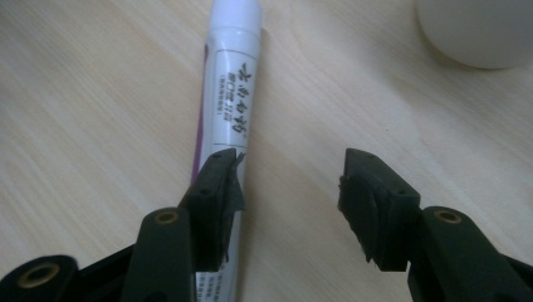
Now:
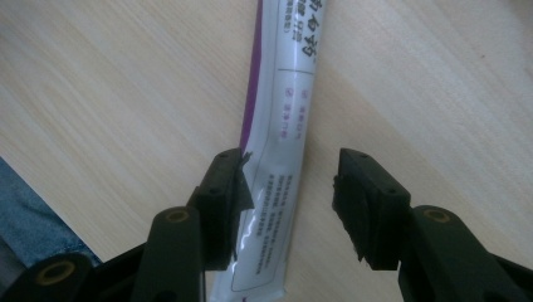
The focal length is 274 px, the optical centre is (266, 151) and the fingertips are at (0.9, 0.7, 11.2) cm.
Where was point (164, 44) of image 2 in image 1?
[123, 124]
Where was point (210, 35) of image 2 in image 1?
[164, 116]
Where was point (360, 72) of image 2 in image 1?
[291, 145]
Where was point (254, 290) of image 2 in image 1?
out of view
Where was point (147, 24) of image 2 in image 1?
[110, 108]
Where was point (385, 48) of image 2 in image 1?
[310, 125]
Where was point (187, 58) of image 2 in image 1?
[144, 135]
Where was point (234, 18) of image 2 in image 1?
[185, 102]
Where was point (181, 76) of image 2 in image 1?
[137, 151]
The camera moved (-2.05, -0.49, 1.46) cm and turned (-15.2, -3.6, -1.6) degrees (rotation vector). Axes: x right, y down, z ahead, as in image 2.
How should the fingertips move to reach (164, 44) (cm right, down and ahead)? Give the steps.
In image 1: (123, 124)
Lens distortion: small
Without the rotation = (123, 124) rotated by (15.2, 3.6, 1.6) degrees = (138, 45)
Parallax in x = 138 − 164 = -26 px
Pixels from centre = 138 − 266 = -128 px
Depth = (focal length × move right − pixels from centre × move ahead) ÷ parallax = (274 × (-2.05) − (-128) × 1.46) ÷ (-26) = (-561.7 − (-186.88)) ÷ (-26) = -374.82 ÷ (-26) = 14.4 cm
Right of the camera = (x − centre x) × depth ÷ focal length = (164 − 266) × 14.4 ÷ 274 = -5.4 cm
Down from the camera = (y − centre y) × depth ÷ focal length = (44 − 151) × 14.4 ÷ 274 = -5.6 cm
Offset = (right, down, depth) − fingertips = (-5.4, -5.6, 14.4) − (0.9, 0.7, 11.2) = (-6.3, -6.3, 3.2) cm
Between the fingers? no
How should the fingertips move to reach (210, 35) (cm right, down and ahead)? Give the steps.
In image 1: (164, 116)
Lens distortion: small
Without the rotation = (164, 116) rotated by (15.2, 3.6, 1.6) degrees = (179, 36)
Parallax in x = 179 − 210 = -31 px
Pixels from centre = 179 − 266 = -87 px
Depth = (focal length × move right − pixels from centre × move ahead) ÷ parallax = (274 × (-2.05) − (-87) × 1.46) ÷ (-31) = (-561.7 − (-127.02)) ÷ (-31) = -434.68 ÷ (-31) = 14.0 cm
Right of the camera = (x − centre x) × depth ÷ focal length = (210 − 266) × 14.0 ÷ 274 = -2.9 cm
Down from the camera = (y − centre y) × depth ÷ focal length = (35 − 151) × 14.0 ÷ 274 = -5.9 cm
Offset = (right, down, depth) − fingertips = (-2.9, -5.9, 14.0) − (0.9, 0.7, 11.2) = (-3.8, -6.6, 2.8) cm
Between the fingers? no
